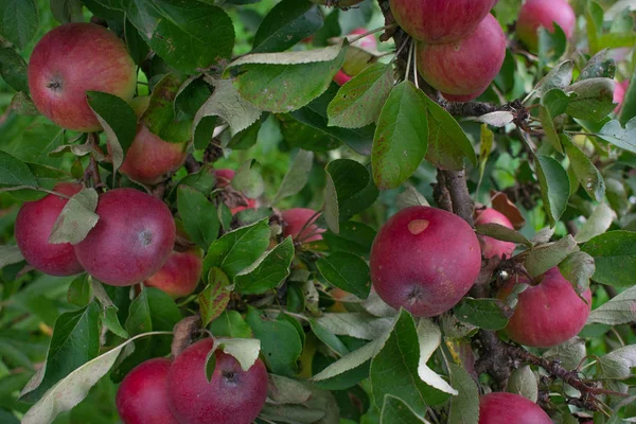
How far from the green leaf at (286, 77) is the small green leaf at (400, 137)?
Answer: 3.2 inches
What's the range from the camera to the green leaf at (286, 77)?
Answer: 25.7 inches
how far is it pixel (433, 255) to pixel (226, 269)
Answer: 5.8 inches
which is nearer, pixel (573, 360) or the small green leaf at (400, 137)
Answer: the small green leaf at (400, 137)
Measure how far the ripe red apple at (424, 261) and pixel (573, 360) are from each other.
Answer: 6.6 inches
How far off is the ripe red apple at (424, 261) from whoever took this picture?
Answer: 26.4 inches
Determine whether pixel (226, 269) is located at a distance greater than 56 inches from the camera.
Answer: no
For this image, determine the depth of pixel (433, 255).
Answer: 26.4 inches
